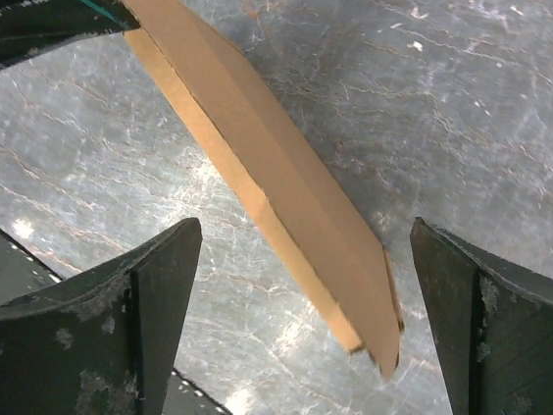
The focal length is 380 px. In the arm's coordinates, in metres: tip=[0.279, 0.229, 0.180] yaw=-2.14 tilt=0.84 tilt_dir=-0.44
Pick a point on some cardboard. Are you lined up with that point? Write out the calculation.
Cardboard: pixel (297, 204)
Going straight down, the gripper lands at: (312, 217)
Offset right in the picture ≈ -0.006 m
Offset up in the picture ≈ 0.006 m
Picture right, in the arm's axes = (cos(yaw), sin(yaw)) = (cos(-2.14), sin(-2.14)) = (-0.539, -0.842)
Picture up, in the arm's axes = (-sin(yaw), cos(yaw)) = (0.842, -0.539)
Move = offset right × picture right + offset up × picture up = -0.006 × (-0.539, -0.842) + 0.006 × (0.842, -0.539) = (0.008, 0.002) m
Goal = tip + move = (0.279, 0.229) + (0.008, 0.002) = (0.287, 0.231) m
Distance to move = √(0.008² + 0.002²) = 0.008 m
Lined up (within 0.02 m)? 0.008 < 0.02, so yes
